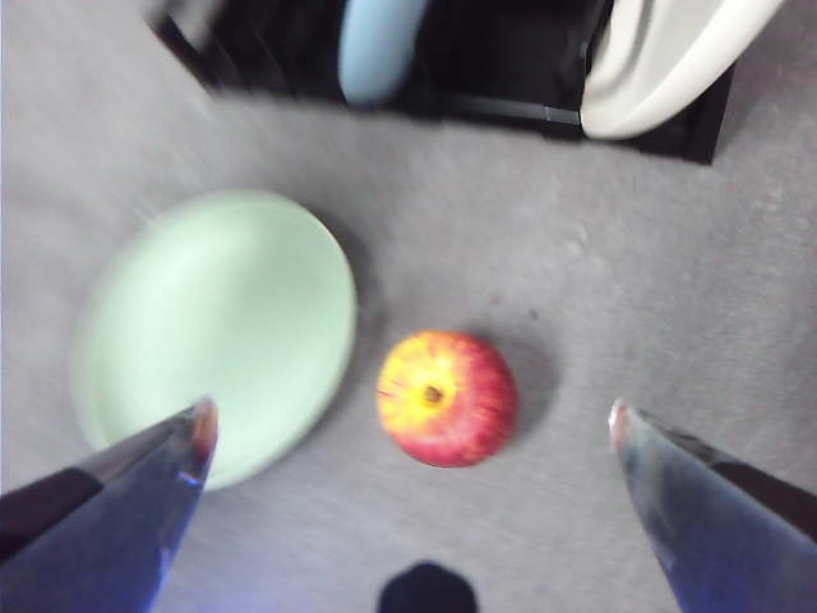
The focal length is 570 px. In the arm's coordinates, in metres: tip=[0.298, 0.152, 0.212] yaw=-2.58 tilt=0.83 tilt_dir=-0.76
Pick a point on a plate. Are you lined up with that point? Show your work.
Plate: at (227, 303)
Where the gripper would land if it went straight down: (510, 502)
Gap right in the image ≈ -0.188 m
Gap up in the image ≈ 0.133 m
Image right, in the arm's axes = (cos(yaw), sin(yaw)) = (cos(-2.58), sin(-2.58)) = (-0.846, -0.533)
Image up, in the arm's axes = (-sin(yaw), cos(yaw)) = (0.533, -0.846)
Move = gap right × image right + gap up × image up = -0.188 × (-0.846, -0.533) + 0.133 × (0.533, -0.846) = (0.230, -0.012) m
Target = tip + move = (0.298, 0.152) + (0.230, -0.012) = (0.528, 0.140) m
Length of the move = √(0.230² + (-0.012)²) = 0.230 m
Lined up (within 0.02 m)? 0.230 ≥ 0.02, so no
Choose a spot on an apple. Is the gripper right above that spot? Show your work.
Apple: at (447, 390)
Where the gripper would land if it went straight down: (510, 502)
Gap right in the image ≈ -0.020 m
Gap up in the image ≈ 0.045 m
Image right, in the arm's axes = (cos(yaw), sin(yaw)) = (cos(-2.58), sin(-2.58)) = (-0.846, -0.533)
Image up, in the arm's axes = (-sin(yaw), cos(yaw)) = (0.533, -0.846)
Move = gap right × image right + gap up × image up = -0.020 × (-0.846, -0.533) + 0.045 × (0.533, -0.846) = (0.041, -0.027) m
Target = tip + move = (0.298, 0.152) + (0.041, -0.027) = (0.339, 0.125) m
Length of the move = √(0.041² + (-0.027)²) = 0.049 m
Lined up (within 0.02 m)? 0.049 ≥ 0.02, so no
